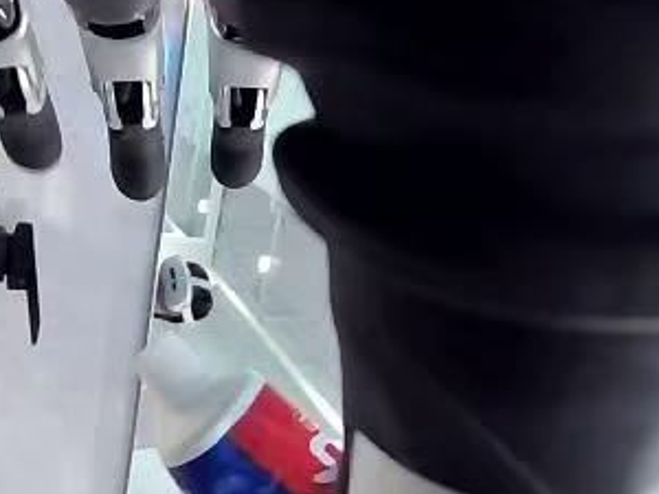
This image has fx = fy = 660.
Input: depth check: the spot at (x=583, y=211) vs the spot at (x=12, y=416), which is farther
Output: The spot at (x=12, y=416) is deeper.
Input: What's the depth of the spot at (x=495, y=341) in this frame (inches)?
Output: It's about 2.7 in away.
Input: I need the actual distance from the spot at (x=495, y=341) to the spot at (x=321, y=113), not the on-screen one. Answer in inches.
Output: About 1.1 in apart.
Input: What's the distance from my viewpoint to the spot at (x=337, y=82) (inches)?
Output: It's 2.5 in away.
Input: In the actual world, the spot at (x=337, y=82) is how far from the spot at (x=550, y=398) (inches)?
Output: roughly 1.5 in
